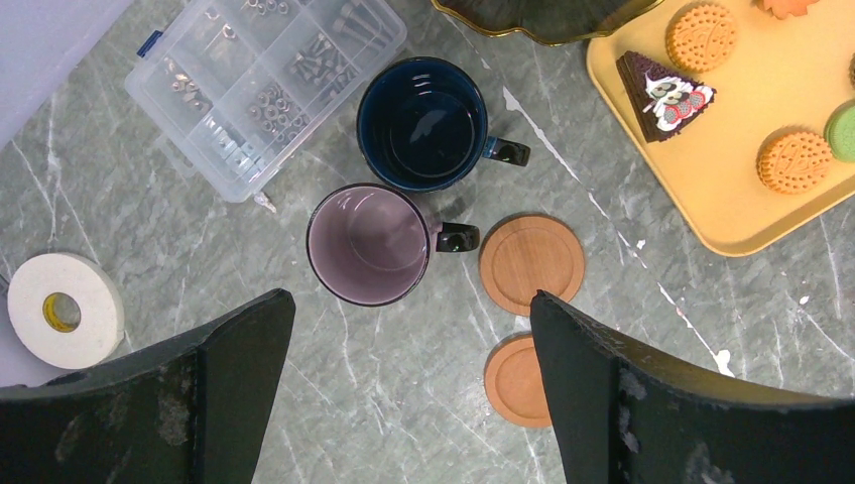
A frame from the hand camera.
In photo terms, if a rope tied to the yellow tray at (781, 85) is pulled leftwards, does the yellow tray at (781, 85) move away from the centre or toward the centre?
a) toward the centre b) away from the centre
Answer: a) toward the centre
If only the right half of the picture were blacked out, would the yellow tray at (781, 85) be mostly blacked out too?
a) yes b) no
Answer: a) yes
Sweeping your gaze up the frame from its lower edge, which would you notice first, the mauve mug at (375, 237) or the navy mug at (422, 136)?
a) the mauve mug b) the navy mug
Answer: a) the mauve mug
